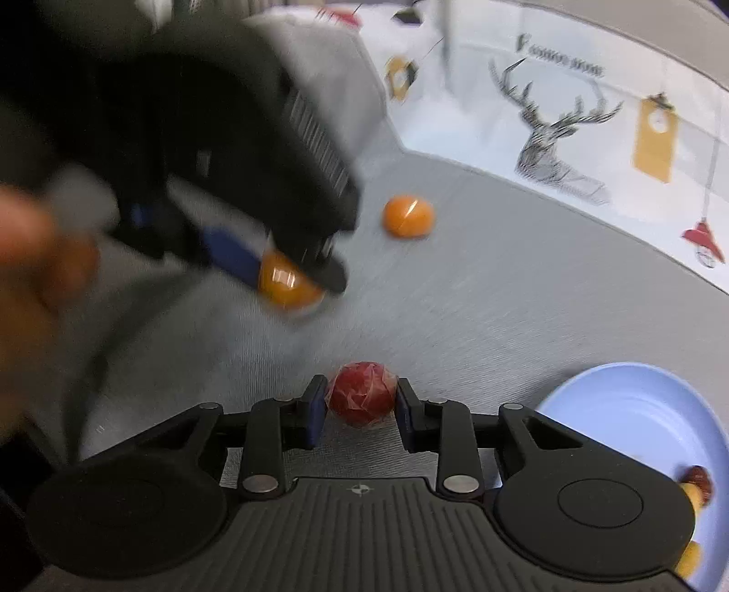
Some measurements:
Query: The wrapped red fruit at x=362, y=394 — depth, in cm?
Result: 12.7 centimetres.
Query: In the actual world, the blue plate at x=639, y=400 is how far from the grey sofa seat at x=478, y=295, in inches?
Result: Estimated: 5.5 inches.
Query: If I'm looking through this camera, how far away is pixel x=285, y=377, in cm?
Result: Roughly 20.0 centimetres.
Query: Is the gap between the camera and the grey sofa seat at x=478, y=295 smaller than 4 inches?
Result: no
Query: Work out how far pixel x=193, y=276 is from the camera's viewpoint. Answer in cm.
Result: Around 24.5 centimetres.
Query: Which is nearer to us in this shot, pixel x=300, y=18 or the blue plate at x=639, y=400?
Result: The blue plate at x=639, y=400 is in front.
